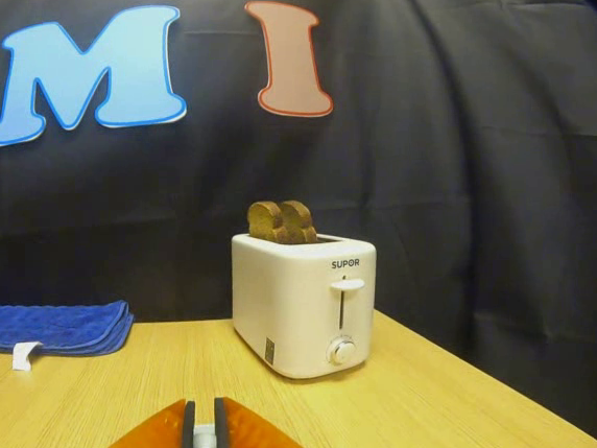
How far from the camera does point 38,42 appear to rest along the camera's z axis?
40.2cm

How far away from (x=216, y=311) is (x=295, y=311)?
272 mm

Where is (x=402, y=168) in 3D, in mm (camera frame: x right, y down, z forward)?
(207, -122, 621)

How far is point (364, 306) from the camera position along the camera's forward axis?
0.350 metres

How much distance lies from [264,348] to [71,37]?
691 millimetres

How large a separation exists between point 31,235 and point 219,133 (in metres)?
0.378

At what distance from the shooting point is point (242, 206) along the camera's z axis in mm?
559

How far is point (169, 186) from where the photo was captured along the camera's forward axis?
1.670 ft

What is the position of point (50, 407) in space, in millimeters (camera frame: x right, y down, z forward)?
(-228, 205, 208)

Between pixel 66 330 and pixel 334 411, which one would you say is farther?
pixel 66 330

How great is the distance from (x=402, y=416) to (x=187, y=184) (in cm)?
47.7

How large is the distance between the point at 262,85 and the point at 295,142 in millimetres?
136

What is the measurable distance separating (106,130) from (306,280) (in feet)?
1.374

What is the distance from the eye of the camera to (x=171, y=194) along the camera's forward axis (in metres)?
0.511

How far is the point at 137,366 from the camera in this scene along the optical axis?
338mm

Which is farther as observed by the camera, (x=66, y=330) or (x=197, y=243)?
(x=197, y=243)

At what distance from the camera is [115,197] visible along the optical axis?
18.66 inches

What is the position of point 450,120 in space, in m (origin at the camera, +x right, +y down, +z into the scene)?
(0.310, -0.227, 0.573)

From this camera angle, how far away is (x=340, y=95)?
0.627 meters

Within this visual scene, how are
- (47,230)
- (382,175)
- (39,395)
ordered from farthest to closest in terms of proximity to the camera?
(382,175) → (47,230) → (39,395)

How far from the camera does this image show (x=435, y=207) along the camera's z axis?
586 millimetres

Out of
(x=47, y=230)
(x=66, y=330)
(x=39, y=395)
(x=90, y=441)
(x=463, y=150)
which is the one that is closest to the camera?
(x=90, y=441)

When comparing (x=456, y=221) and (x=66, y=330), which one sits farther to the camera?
(x=456, y=221)
